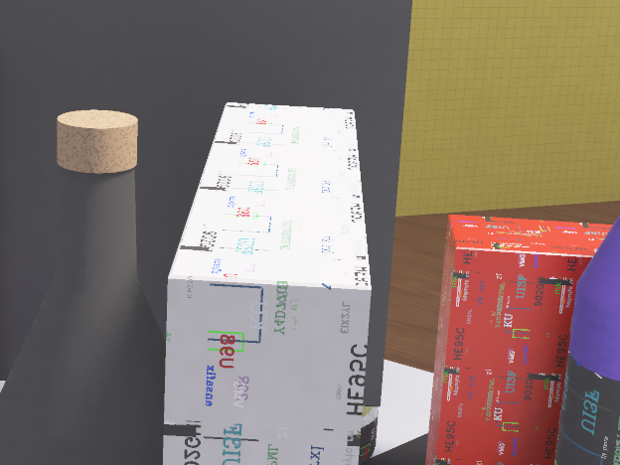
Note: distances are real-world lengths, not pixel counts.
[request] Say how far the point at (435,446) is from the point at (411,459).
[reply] 128 mm
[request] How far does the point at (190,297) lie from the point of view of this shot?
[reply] 342 mm
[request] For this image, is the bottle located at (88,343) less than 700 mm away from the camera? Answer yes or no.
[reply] yes
